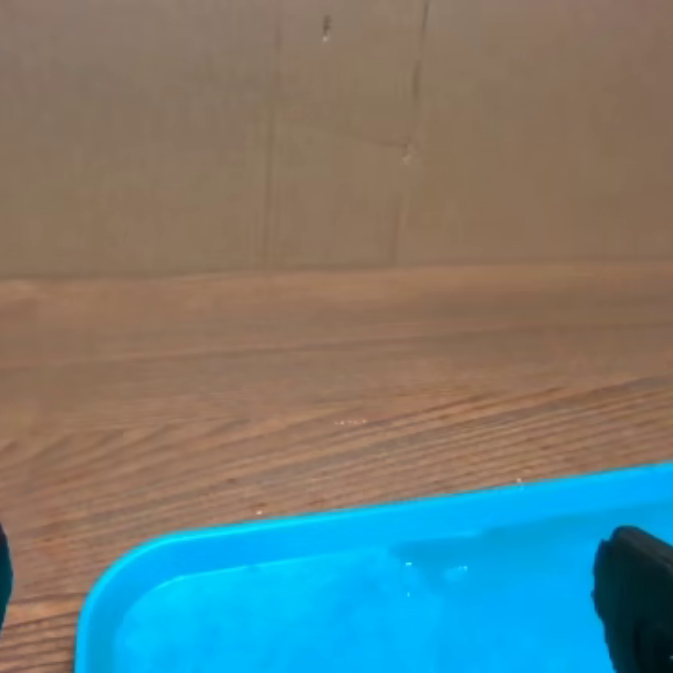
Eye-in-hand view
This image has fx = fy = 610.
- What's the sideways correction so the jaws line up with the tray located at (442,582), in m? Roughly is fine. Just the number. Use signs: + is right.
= 0.07
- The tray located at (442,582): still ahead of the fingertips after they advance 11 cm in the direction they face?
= yes
